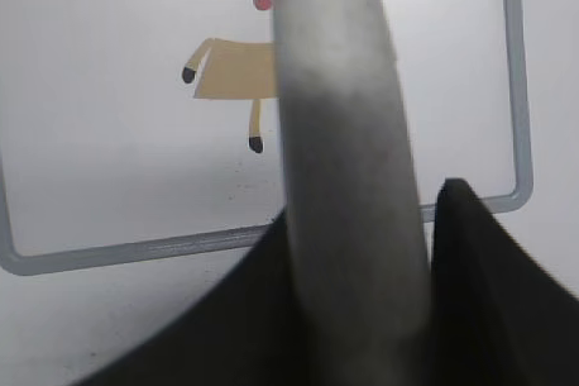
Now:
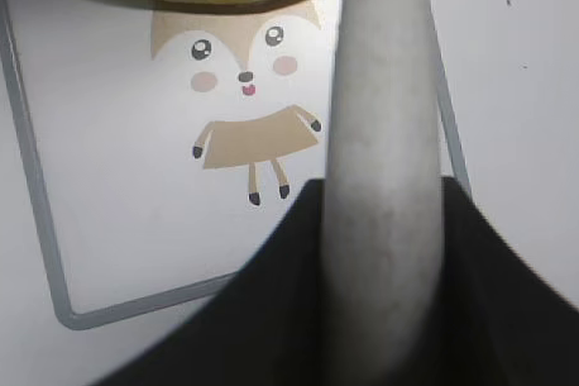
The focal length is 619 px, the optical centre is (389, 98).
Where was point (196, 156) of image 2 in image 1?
[186, 80]
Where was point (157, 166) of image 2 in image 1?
[134, 87]
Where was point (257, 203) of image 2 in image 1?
[258, 150]
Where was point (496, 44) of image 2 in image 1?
out of view
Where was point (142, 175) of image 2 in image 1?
[114, 95]
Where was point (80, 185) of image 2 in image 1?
[34, 98]
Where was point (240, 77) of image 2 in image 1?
out of view
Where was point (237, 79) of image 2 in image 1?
out of view
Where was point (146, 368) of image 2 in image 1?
on the gripper
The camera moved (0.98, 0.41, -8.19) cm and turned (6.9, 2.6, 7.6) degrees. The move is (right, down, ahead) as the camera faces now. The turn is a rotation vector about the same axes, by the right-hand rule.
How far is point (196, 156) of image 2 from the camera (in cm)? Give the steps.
In image 1: (186, 80)
Lens distortion: small
Without the rotation = (186, 80) rotated by (-6.9, -2.6, -7.6) degrees = (157, 184)
Disparity in x = 157 - 196 = -39 px
Pixels from centre = 157 - 389 = -232 px
Depth = (focal length × move right - pixels from centre × move ahead) / disparity = (619 × 0.98 - (-232) × (-8.19)) / (-39) = (606.62 - 1900.08) / (-39) = -1293.46 / (-39) = 33.2 cm
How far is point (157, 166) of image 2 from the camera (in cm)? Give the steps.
In image 1: (134, 87)
Lens distortion: small
Without the rotation = (134, 87) rotated by (-6.9, -2.6, -7.6) degrees = (104, 199)
Disparity in x = 104 - 157 = -53 px
Pixels from centre = 104 - 389 = -285 px
Depth = (focal length × move right - pixels from centre × move ahead) / disparity = (619 × 0.98 - (-285) × (-8.19)) / (-53) = (606.62 - 2334.15) / (-53) = -1727.53 / (-53) = 32.6 cm
